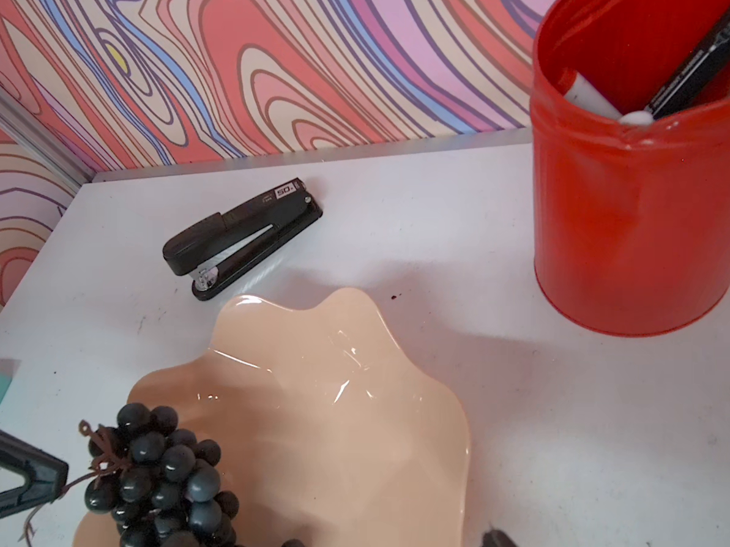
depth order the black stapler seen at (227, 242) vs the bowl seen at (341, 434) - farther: black stapler
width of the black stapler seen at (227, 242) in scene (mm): 55
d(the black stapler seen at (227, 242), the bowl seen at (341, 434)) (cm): 20.4
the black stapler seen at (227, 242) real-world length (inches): 5.5
